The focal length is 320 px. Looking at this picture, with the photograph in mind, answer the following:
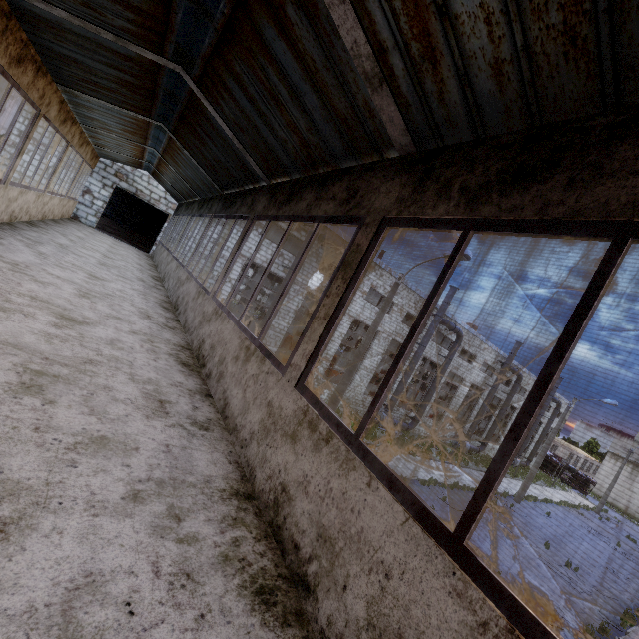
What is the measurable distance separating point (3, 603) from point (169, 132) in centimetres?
806

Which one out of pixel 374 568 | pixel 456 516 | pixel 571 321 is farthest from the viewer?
pixel 456 516

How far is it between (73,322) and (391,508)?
395 centimetres

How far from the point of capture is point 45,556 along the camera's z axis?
4.39ft

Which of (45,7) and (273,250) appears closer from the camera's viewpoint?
(45,7)

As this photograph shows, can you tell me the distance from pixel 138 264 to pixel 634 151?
12.1m

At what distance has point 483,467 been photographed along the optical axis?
31.5 metres

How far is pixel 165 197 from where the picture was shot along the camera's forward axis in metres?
15.4

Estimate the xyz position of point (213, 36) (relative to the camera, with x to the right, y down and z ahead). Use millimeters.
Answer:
(-1074, -2859, 3227)

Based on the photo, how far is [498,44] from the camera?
161cm

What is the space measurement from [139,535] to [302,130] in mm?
3665

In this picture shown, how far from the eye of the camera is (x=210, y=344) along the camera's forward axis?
439 centimetres

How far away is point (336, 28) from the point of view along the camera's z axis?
2.18 m

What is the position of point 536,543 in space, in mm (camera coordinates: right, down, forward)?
(12702, 13110, 18688)

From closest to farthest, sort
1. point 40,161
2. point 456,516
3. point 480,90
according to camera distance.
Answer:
1. point 480,90
2. point 40,161
3. point 456,516

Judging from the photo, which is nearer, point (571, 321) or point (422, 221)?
point (571, 321)

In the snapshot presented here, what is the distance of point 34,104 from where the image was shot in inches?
220

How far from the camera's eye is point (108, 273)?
7.16 metres

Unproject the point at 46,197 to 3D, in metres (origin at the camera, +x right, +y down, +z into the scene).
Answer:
(-7.67, -3.43, 8.97)

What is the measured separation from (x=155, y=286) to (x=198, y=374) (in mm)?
5493

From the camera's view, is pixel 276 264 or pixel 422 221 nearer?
pixel 422 221

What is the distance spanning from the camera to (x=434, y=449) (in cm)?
2836

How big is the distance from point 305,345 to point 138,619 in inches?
70.3
